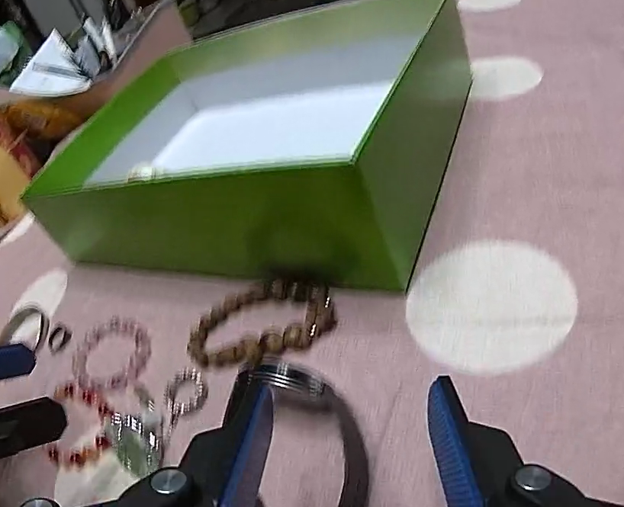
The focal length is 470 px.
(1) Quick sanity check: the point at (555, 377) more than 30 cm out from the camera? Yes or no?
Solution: no
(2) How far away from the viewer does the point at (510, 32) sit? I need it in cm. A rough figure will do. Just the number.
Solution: 36
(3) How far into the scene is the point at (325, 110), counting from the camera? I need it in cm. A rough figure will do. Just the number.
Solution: 35
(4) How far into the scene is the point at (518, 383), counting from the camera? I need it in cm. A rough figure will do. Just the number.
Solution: 16
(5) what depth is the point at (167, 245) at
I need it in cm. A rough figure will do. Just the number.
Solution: 25
